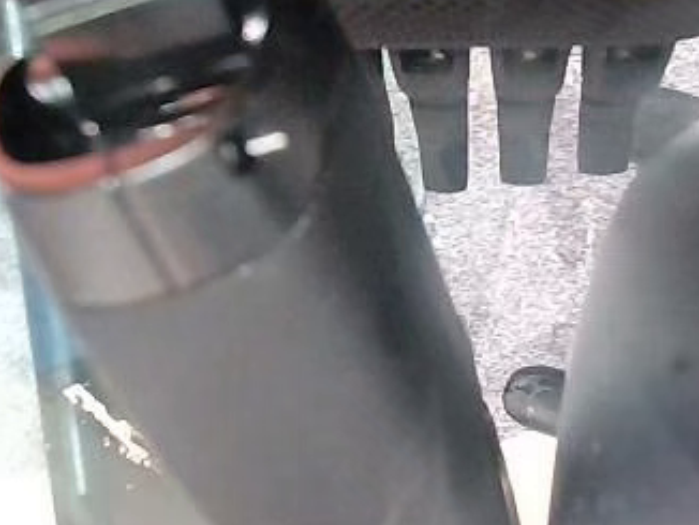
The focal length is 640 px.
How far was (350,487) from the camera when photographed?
0.079 m

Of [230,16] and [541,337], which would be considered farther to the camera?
[541,337]

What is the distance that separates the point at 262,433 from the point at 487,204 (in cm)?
58.0

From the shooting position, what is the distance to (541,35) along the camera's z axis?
0.069m

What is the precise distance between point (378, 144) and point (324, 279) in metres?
0.015

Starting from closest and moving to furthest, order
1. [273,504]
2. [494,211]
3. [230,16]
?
[230,16]
[273,504]
[494,211]

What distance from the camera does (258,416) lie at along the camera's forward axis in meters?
0.071

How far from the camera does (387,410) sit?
0.245 feet

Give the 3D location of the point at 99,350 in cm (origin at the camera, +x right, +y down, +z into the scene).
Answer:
(-2.2, 0.8, 6.5)

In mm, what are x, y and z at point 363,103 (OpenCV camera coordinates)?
(1, -16, 64)

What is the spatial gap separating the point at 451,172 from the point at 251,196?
83 mm

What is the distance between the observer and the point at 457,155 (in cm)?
13.1

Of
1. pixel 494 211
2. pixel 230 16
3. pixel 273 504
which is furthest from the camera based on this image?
pixel 494 211

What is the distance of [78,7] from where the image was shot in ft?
0.181

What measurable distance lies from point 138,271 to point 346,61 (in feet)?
0.088

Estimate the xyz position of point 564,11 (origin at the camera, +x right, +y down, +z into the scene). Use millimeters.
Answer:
(22, -26, 63)

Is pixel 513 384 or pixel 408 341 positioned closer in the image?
pixel 408 341

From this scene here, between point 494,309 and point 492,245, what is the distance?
6.9 cm

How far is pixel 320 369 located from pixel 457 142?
0.243 feet

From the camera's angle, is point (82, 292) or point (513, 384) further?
point (513, 384)

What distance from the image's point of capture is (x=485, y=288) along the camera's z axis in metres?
0.654

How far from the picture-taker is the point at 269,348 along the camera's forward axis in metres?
0.065

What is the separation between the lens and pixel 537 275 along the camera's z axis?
0.628 meters
